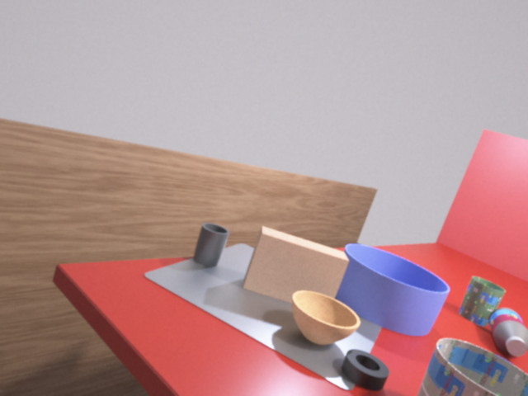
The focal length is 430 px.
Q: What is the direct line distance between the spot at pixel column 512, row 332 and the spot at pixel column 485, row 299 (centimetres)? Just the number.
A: 12.2
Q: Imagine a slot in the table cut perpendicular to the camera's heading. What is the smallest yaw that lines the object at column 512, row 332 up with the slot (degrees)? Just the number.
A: 67
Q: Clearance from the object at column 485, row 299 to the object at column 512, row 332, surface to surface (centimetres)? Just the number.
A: 0.7
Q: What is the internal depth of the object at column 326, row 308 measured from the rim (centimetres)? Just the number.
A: 4.0
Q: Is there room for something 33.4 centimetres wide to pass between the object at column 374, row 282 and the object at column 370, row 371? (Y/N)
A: N
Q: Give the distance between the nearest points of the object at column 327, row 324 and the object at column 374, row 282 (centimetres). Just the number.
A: 10.4
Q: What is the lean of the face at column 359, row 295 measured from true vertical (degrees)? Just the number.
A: 2
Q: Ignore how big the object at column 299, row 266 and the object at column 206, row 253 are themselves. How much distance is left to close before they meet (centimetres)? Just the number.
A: 5.0
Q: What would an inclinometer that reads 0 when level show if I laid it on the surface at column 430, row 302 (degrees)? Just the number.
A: 89
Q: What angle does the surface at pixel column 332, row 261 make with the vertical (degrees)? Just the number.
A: 0
